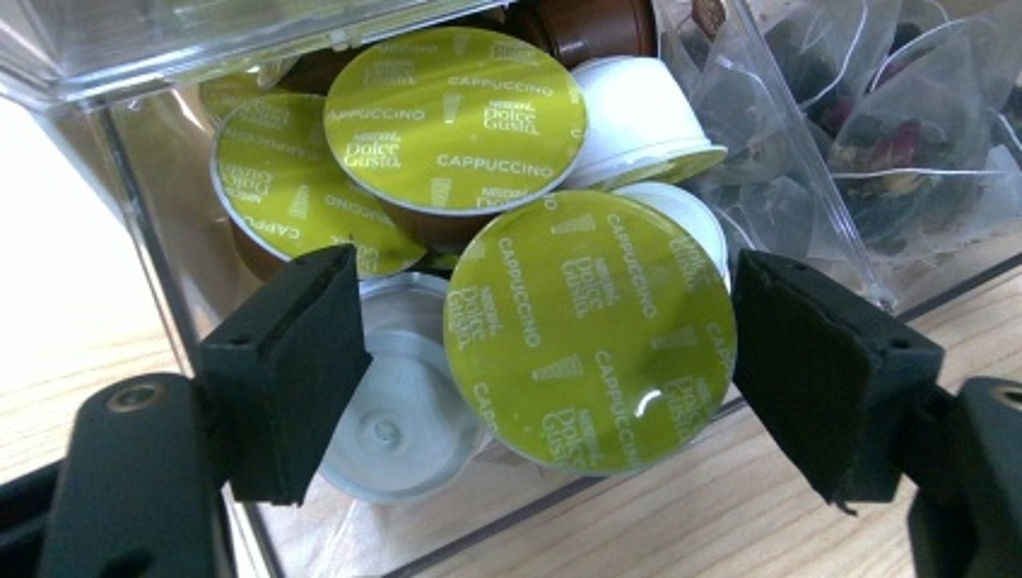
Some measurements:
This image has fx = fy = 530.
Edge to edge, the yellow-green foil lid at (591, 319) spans 2.1 in.
